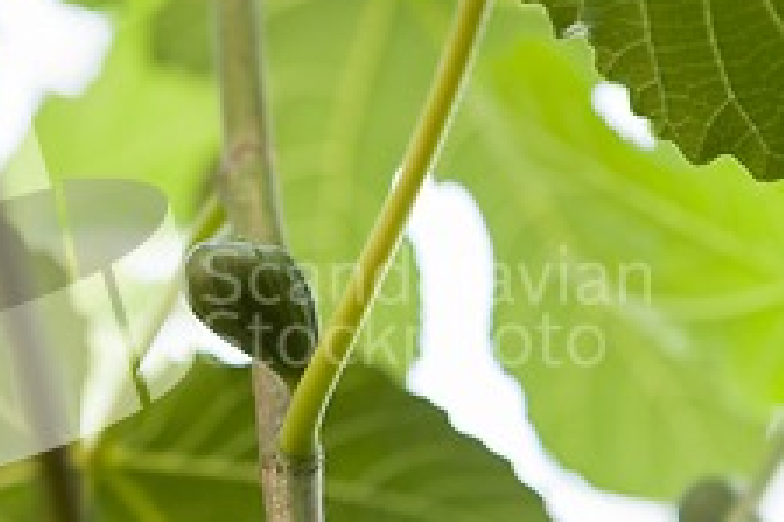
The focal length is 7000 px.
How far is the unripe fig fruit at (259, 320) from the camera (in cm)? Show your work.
Opposite edges: (190, 252), (318, 339)
Real span ≈ 2.8 cm
Span in the image = √((318 − 190)² + (339 − 252)²) = 155 px
Distance = focal length × real span / span in the image = 7000 × 2.8 / 155 = 126.5 cm
